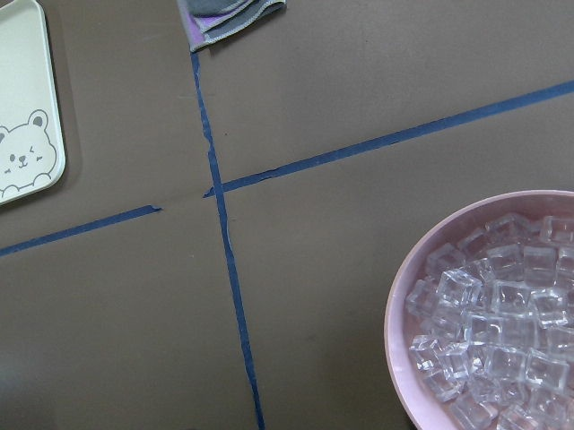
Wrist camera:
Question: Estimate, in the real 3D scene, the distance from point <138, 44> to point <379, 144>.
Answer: My estimate is 321 millimetres.

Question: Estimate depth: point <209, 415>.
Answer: Maybe 437 millimetres.

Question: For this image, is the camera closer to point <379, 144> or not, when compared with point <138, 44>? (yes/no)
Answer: yes

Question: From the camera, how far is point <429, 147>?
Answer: The depth is 390 millimetres.

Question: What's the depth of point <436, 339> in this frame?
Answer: Roughly 327 millimetres.

